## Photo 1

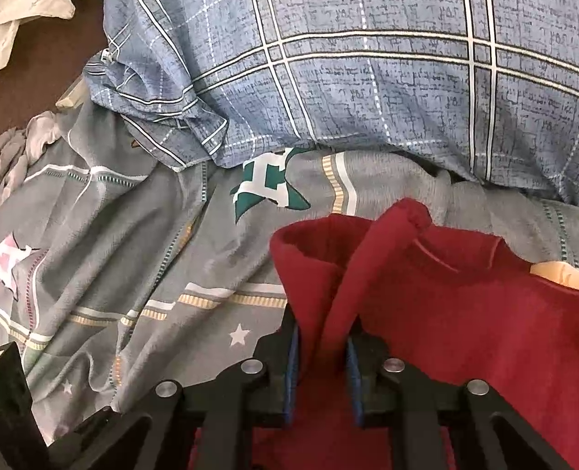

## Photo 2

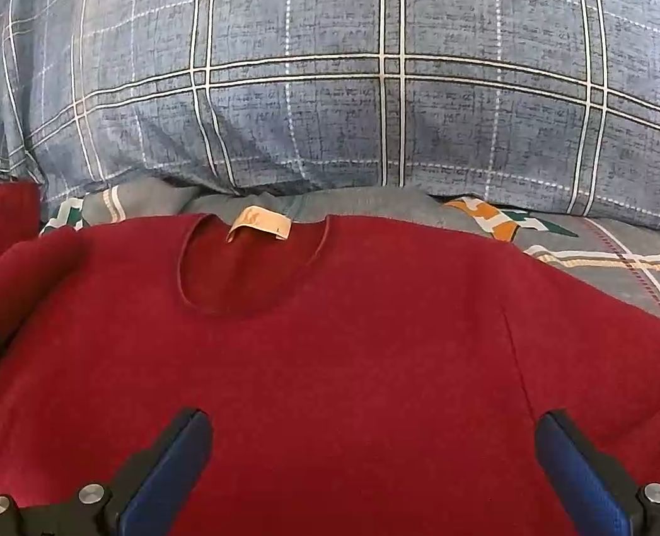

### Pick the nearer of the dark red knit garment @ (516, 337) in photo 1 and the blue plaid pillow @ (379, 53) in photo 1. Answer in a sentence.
I'd say the dark red knit garment.

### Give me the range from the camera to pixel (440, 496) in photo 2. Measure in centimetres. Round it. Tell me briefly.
11 cm or so.

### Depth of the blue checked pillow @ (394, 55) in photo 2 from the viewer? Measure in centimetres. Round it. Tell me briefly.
Depth: 25 cm.

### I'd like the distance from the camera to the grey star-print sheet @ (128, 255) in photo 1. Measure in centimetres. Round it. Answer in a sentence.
The grey star-print sheet @ (128, 255) in photo 1 sits about 25 cm away.

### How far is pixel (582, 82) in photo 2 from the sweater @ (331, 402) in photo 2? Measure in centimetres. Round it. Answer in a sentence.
It comes to 28 cm.

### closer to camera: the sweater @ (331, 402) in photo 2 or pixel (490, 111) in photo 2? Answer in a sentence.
It's the sweater @ (331, 402) in photo 2.

